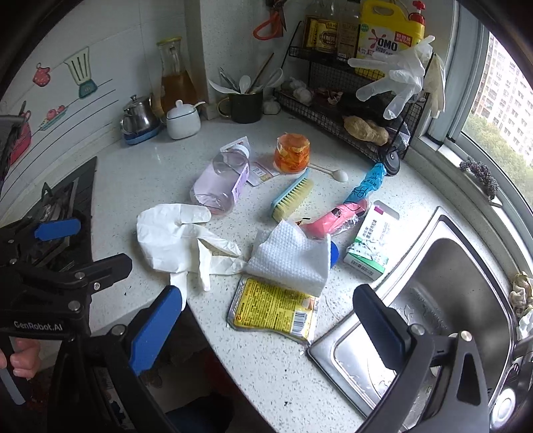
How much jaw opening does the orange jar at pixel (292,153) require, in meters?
Approximately 0.063m.
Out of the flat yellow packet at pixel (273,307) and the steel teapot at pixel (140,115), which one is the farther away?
The steel teapot, it's more distant.
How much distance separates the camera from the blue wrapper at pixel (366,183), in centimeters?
The depth is 30.6cm.
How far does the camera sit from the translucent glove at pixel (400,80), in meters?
Approximately 0.226m.
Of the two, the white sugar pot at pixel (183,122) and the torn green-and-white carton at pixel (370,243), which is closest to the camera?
The torn green-and-white carton is the nearer one.
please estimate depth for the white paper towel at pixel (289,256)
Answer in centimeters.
Roughly 23.8cm from the viewpoint.
